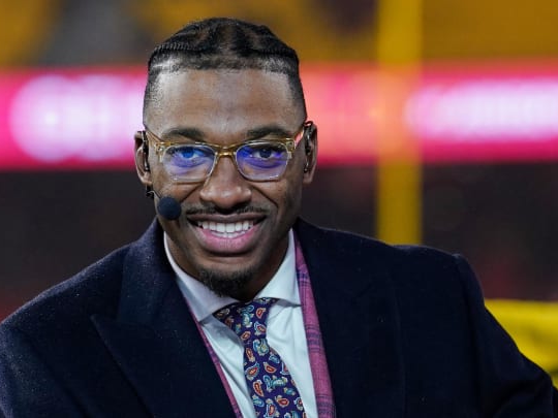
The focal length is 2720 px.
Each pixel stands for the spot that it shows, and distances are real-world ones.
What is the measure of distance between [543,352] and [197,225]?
2545mm

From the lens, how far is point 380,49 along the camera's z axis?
12.3m

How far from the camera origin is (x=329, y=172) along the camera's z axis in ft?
40.3

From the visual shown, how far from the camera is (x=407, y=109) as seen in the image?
12336mm

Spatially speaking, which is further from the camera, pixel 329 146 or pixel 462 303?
pixel 329 146

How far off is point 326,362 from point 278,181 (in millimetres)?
392

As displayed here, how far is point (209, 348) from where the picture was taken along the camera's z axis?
5.35 meters

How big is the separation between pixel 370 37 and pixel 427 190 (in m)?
0.74

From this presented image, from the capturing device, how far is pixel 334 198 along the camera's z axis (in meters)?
12.3

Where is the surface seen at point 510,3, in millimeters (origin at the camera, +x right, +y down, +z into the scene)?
(1029, -912, 12076)

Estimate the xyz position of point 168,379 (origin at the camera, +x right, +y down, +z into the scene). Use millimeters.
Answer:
(-211, 327, 5205)

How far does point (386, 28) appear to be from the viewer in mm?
12288

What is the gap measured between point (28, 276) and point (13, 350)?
7373 mm

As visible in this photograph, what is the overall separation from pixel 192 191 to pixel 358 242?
2.60 ft

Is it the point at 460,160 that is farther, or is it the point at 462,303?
the point at 460,160

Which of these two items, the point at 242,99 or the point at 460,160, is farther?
the point at 460,160

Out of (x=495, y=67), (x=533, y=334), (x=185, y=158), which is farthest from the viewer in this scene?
(x=495, y=67)

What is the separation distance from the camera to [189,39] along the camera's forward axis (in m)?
5.32

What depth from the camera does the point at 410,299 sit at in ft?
18.4

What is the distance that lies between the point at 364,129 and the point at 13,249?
1.71 meters

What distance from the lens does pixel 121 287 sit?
5.53m

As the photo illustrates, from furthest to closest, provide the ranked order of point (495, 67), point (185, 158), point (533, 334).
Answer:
point (495, 67) → point (533, 334) → point (185, 158)

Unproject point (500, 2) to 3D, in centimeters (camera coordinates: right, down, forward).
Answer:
(98, -92, 1208)
